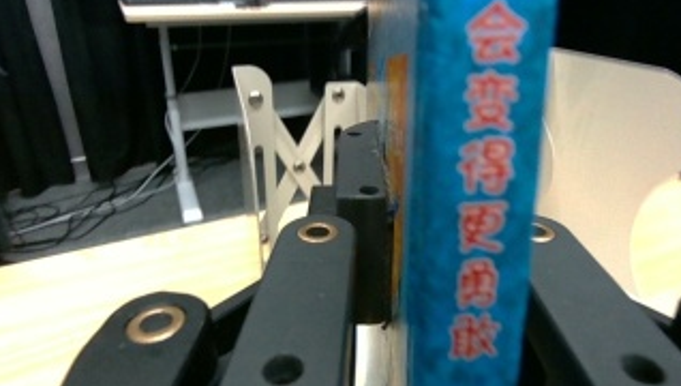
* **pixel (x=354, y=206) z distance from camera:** 8.8 cm
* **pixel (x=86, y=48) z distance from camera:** 196.6 cm
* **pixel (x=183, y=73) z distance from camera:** 220.1 cm
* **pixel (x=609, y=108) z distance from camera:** 34.3 cm
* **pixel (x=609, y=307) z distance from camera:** 6.1 cm
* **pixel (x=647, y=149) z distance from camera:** 32.0 cm
